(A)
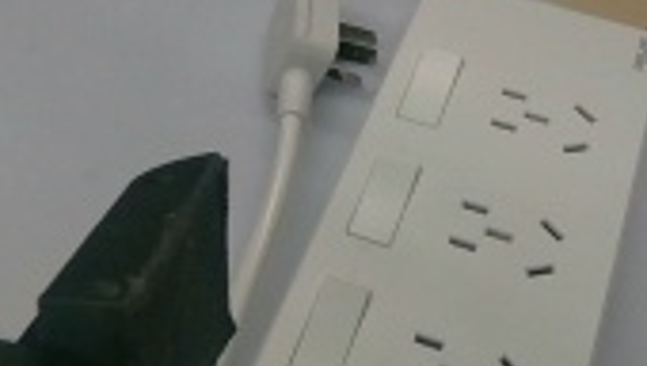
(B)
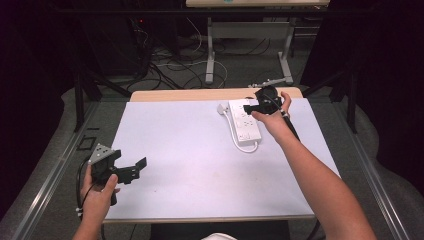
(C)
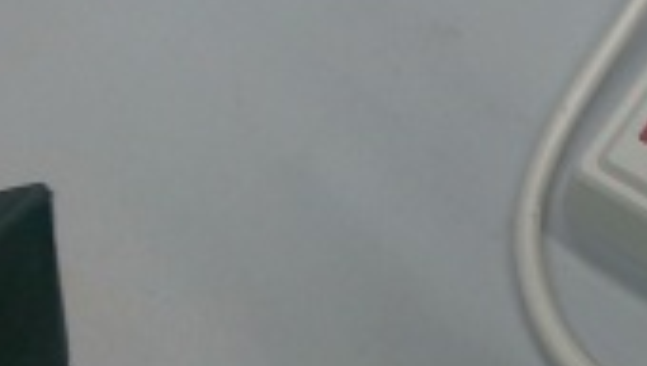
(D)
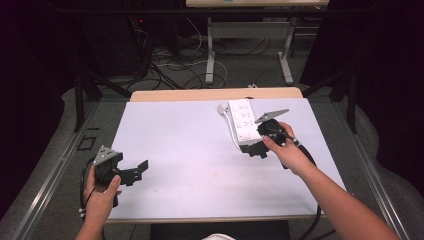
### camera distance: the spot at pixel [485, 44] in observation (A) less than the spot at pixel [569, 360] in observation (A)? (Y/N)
N

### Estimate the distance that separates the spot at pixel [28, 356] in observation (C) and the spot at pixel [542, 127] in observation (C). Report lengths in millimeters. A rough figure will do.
181 mm

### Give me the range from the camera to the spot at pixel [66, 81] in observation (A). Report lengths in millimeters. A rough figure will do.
310 mm

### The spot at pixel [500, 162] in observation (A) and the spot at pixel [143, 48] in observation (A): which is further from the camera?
the spot at pixel [143, 48] in observation (A)

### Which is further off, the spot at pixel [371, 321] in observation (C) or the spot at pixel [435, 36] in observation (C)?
the spot at pixel [435, 36] in observation (C)

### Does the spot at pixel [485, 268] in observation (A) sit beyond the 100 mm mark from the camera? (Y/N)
Y

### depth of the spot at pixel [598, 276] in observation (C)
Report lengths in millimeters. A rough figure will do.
214 mm

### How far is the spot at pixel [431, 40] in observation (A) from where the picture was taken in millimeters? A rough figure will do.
280 mm

